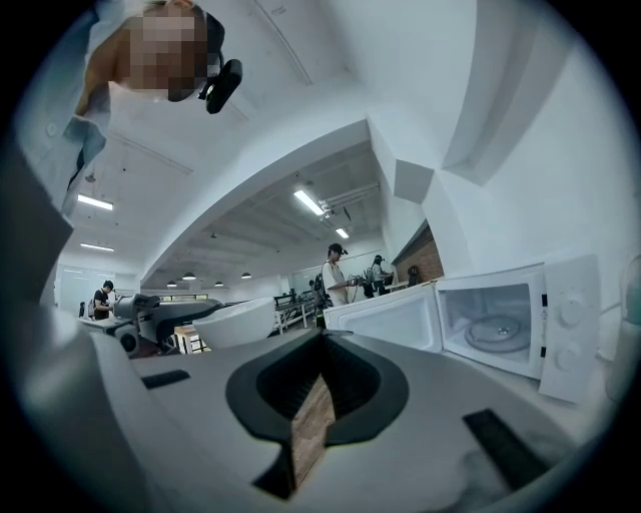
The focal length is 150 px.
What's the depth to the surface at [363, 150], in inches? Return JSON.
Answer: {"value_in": 83.3}
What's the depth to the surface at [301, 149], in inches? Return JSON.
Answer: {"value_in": 40.8}
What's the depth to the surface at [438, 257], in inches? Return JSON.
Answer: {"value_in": 48.5}
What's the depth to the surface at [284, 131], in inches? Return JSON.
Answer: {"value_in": 43.7}
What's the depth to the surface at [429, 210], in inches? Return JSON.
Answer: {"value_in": 31.3}
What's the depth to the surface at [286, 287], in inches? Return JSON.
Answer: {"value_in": 167.6}
